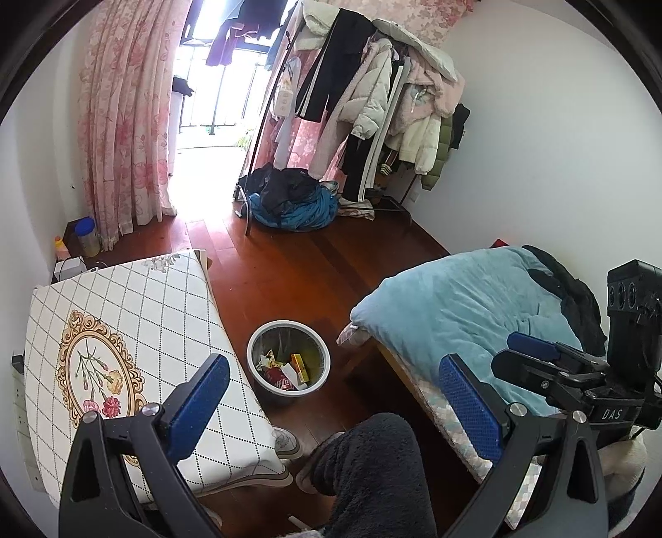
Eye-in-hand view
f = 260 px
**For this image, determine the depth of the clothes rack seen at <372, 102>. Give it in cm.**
Looks like 101.6 centimetres.

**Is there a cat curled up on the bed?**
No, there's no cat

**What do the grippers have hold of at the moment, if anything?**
The grippers are open and aren't holding anything.

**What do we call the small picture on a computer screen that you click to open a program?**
An icon

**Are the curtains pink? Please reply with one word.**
Yes

